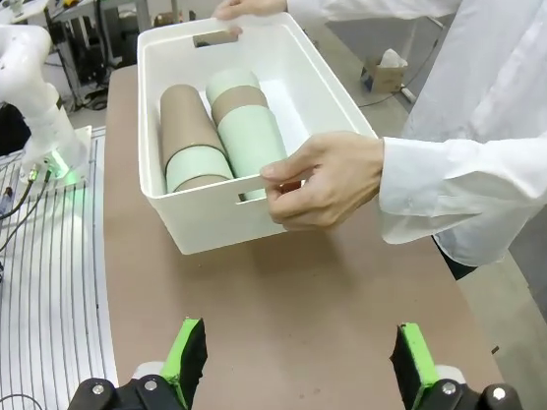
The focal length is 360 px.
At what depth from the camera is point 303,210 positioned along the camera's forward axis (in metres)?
0.338

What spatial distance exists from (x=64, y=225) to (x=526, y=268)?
186.4cm

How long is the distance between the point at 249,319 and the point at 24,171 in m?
0.773

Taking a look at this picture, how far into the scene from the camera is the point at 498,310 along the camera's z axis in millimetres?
1316

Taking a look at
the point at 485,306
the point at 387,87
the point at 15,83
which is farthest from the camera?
the point at 387,87

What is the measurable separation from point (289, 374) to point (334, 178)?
30.6 cm

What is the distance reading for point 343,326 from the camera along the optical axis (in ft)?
1.666

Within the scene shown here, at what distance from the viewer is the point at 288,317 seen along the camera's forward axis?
528mm

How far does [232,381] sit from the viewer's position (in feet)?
1.560

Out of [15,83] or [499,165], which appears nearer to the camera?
[499,165]

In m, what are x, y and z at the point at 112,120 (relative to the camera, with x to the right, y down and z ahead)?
(-0.436, -0.233, 0.896)

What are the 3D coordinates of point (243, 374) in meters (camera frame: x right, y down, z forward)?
(-0.043, 0.245, 0.482)

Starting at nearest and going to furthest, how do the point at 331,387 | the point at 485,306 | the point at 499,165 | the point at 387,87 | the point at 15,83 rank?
the point at 499,165 → the point at 331,387 → the point at 15,83 → the point at 485,306 → the point at 387,87

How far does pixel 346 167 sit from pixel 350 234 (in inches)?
11.56

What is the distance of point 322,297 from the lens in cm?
54.2

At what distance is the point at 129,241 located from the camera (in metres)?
0.645

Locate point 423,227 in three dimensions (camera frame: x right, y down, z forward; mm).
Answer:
(175, 25, 396)

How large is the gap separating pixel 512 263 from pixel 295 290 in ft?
4.641

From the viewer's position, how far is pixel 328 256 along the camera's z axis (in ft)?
1.913

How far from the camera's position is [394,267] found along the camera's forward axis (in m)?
0.555

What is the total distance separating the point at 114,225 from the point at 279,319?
0.380 metres

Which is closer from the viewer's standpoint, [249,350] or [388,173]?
[388,173]

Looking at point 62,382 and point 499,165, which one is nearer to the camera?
point 499,165
